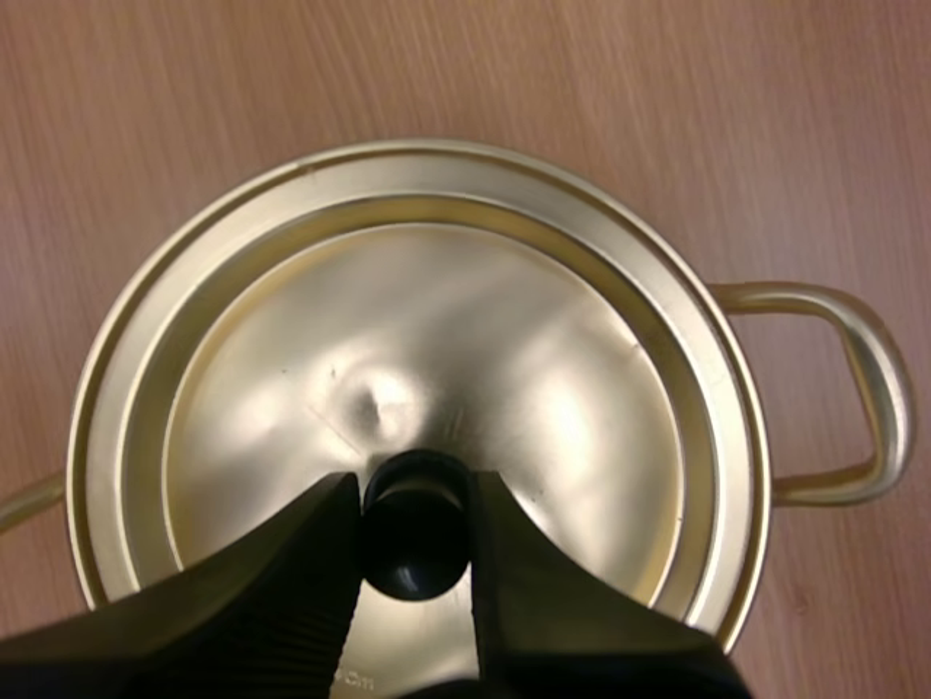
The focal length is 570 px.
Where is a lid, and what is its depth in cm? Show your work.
Pixel: (383, 299)
Edge pixels: (89, 360), (757, 405)
Span in the image = √((757 - 89)² + (405 - 360)²) = 670 px
True span ≈ 16.8 cm
Depth = focal length · true span / span in the image = 570 · 16.8 / 670 = 14.3 cm
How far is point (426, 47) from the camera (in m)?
0.204
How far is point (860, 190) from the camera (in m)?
0.203
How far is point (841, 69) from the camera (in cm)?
20.1
